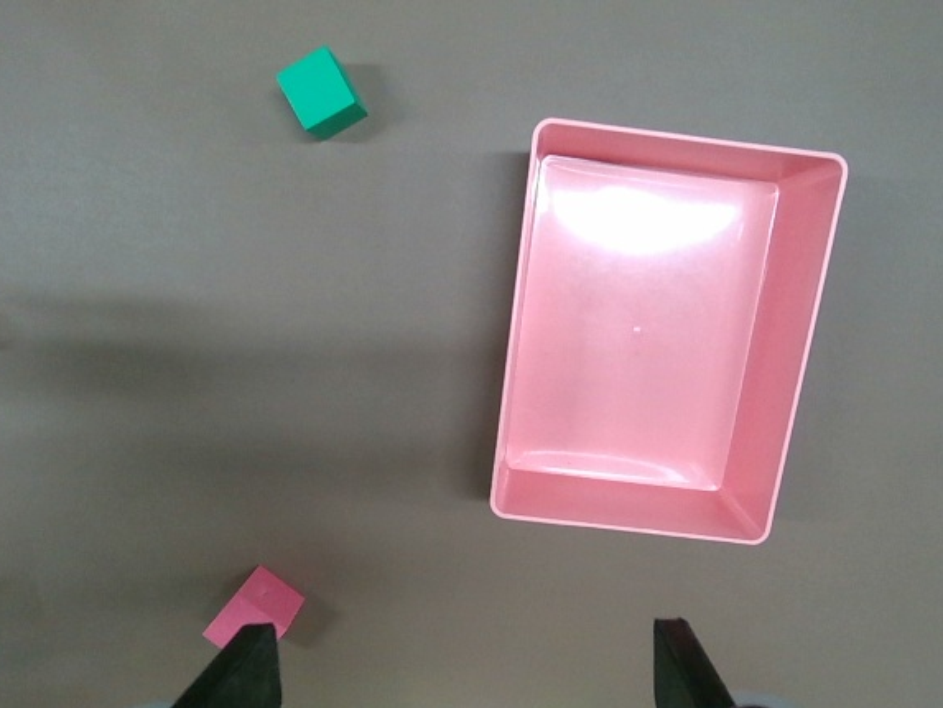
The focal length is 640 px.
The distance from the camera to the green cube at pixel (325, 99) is 52.7 centimeters.
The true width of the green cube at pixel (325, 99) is 5.3 centimeters.
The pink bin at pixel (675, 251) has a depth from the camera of 59.4 centimeters.
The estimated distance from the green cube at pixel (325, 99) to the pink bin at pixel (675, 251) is 33.5 centimeters.
